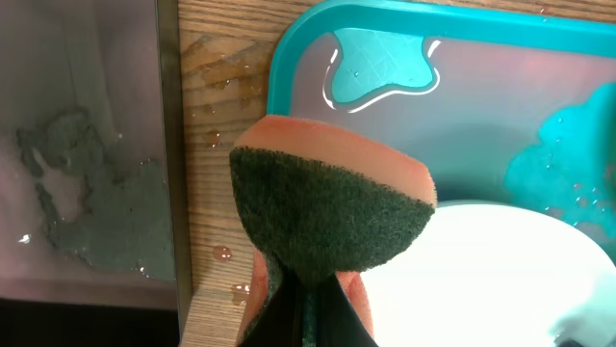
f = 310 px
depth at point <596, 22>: 185 mm
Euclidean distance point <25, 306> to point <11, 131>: 150 mm
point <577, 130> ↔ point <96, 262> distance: 366 mm
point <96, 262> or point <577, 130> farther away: point <96, 262>
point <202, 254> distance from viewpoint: 246 mm
